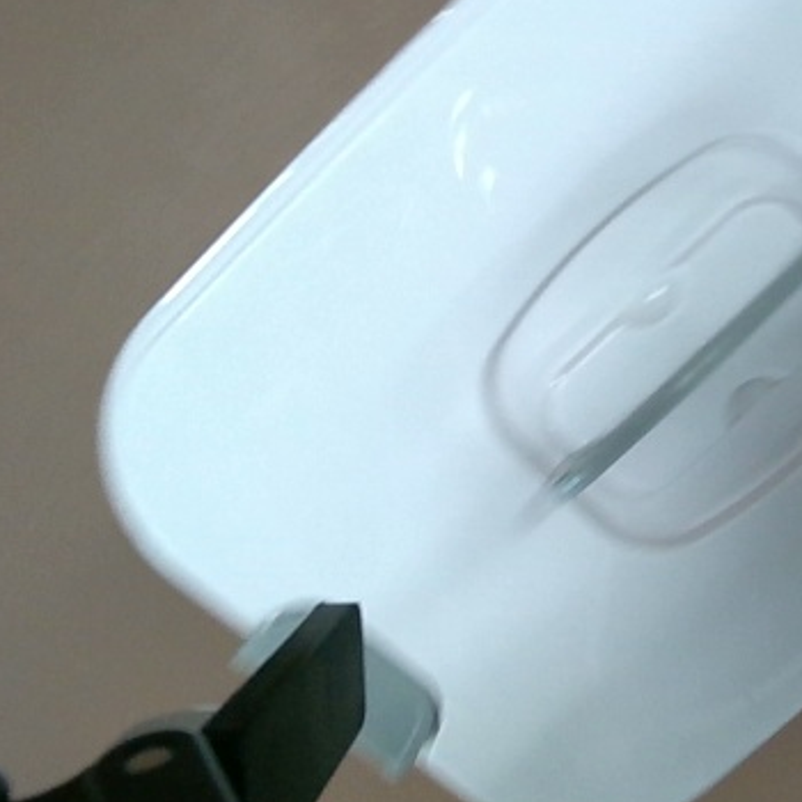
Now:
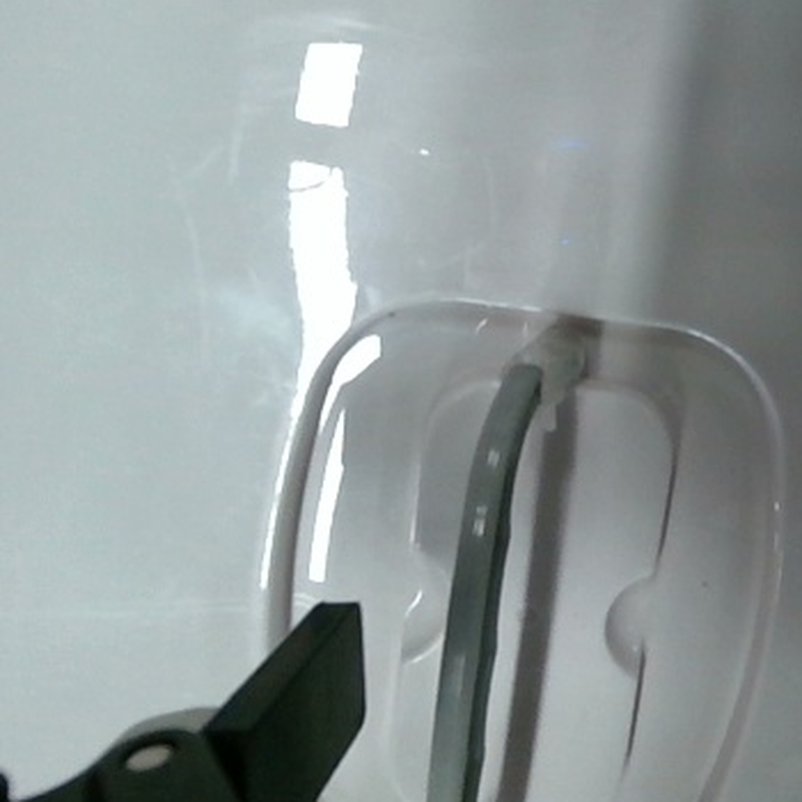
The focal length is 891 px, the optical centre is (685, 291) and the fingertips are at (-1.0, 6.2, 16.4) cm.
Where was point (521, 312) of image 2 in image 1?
out of view
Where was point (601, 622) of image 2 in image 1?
[736, 385]
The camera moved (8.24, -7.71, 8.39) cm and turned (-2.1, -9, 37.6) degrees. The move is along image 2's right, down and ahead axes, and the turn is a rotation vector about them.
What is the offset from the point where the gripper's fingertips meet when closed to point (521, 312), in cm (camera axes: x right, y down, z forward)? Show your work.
In image 1: out of view, so can't triangulate
Estimated depth ≈ 17.1 cm
Right of the camera = (x - centre x) · depth / focal length = (521 - 685) · 17.1 / 891 = -3.1 cm
Down from the camera = (y - centre y) · depth / focal length = (312 - 291) · 17.1 / 891 = 0.4 cm
Offset = (right, down, depth) - fingertips = (-3.1, 0.4, 17.1) - (-1.0, 6.2, 16.4) = (-2.1, -5.8, 0.7) cm
Would closing now pinch that exact spot? no
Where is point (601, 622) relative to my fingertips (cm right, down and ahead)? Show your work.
In image 1: (736, 385)
Lens distortion: small
Without the rotation = (736, 385) rotated by (2.1, 9, -37.6) degrees = (907, 259)
Parallax in y = 259 - 622 = -363 px
Pixels from centre = 259 - 291 = -32 px
Depth = (focal length · move down - pixels from centre · move ahead) / parallax = (891 · (-7.71) - (-32) · 8.39) / (-363) = (-6869.61 - (-268.48)) / (-363) = -6601.13 / (-363) = 18.2 cm
Right of the camera = (x - centre x) · depth / focal length = (601 - 685) · 18.2 / 891 = -1.7 cm
Down from the camera = (y - centre y) · depth / focal length = (622 - 291) · 18.2 / 891 = 6.8 cm
Offset = (right, down, depth) - fingertips = (-1.7, 6.8, 18.2) - (-1.0, 6.2, 16.4) = (-0.7, 0.6, 1.8) cm
Would closing now pinch that exact spot? no
